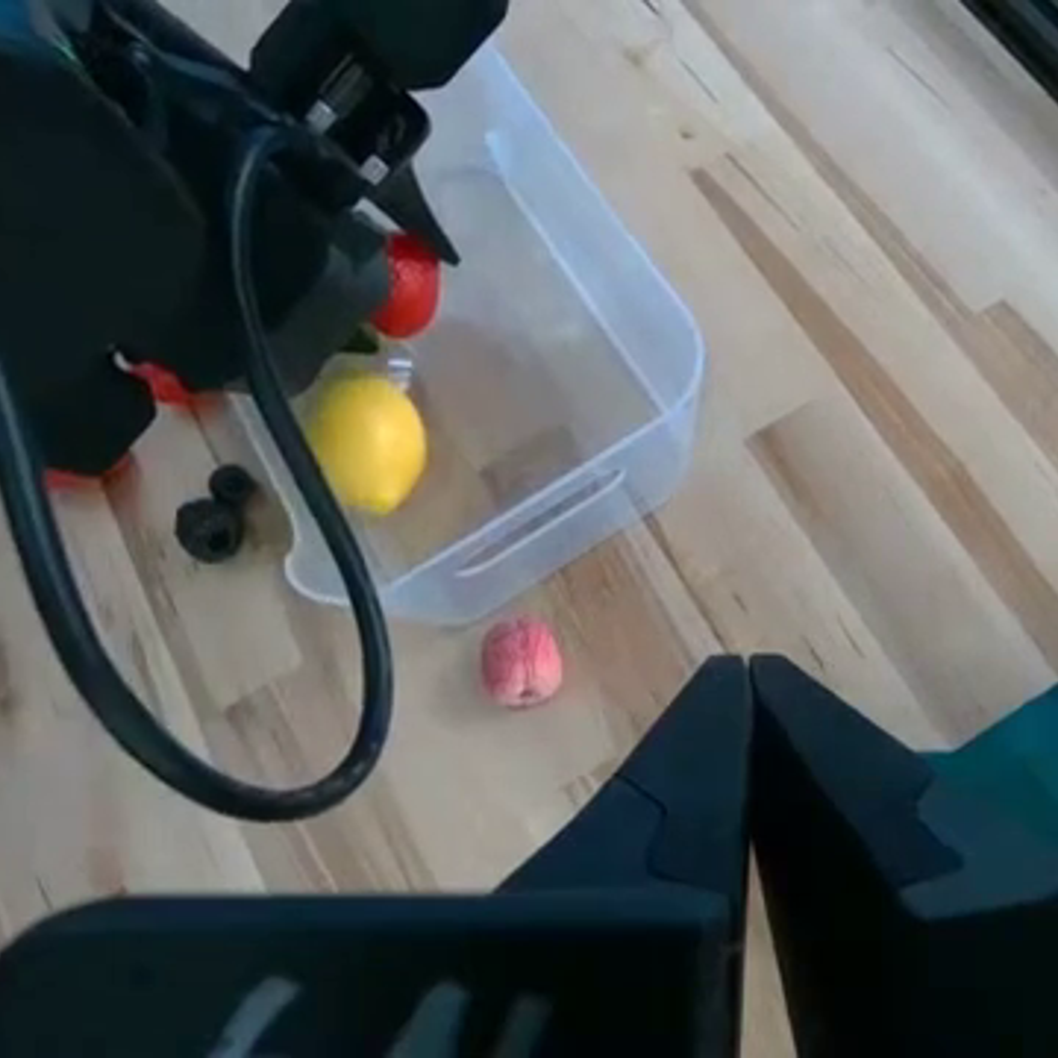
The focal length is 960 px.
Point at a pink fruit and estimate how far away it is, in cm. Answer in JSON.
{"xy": [524, 662], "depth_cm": 33.0}
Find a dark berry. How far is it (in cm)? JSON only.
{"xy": [233, 521], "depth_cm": 36.3}
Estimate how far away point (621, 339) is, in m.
0.382
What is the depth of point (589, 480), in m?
0.322
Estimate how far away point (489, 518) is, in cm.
36.3
